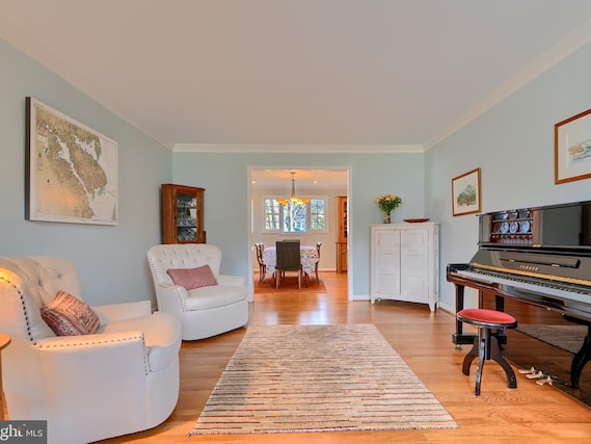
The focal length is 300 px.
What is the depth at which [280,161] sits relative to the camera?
4.66m

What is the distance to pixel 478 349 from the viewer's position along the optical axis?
210 cm

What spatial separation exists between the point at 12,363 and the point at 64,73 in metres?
2.21

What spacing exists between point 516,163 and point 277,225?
6373mm

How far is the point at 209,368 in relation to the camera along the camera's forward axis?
7.95ft

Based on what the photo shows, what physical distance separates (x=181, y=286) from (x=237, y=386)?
1360mm

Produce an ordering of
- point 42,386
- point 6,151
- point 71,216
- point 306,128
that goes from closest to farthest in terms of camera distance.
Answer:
point 42,386 < point 6,151 < point 71,216 < point 306,128

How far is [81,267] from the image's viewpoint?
277cm

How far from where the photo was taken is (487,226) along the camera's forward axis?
2572 millimetres

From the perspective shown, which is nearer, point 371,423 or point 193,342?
point 371,423

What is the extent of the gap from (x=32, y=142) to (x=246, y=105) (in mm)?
1785

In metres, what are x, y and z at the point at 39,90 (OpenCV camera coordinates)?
(-1.91, -0.98, 2.34)

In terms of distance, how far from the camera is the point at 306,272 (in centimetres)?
612

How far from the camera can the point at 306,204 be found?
841cm

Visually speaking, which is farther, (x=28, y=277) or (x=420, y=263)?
(x=420, y=263)

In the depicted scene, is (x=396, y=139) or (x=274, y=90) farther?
(x=396, y=139)

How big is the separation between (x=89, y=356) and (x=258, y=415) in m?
0.97

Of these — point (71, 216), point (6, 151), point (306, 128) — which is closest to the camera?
point (6, 151)

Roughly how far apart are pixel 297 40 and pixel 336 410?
7.95ft

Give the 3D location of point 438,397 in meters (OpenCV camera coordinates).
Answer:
(0.94, 1.15, 1.93)

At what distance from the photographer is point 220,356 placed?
2660 millimetres

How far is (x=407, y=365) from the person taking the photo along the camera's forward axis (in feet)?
7.81

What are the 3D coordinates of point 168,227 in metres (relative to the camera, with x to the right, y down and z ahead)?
(-1.74, 0.07, 4.21)
